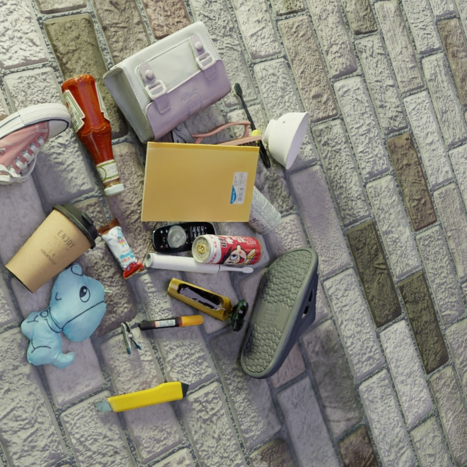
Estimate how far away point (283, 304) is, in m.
1.097
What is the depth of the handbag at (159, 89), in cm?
105.0
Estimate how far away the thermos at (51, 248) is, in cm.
94.3
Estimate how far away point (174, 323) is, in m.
1.058
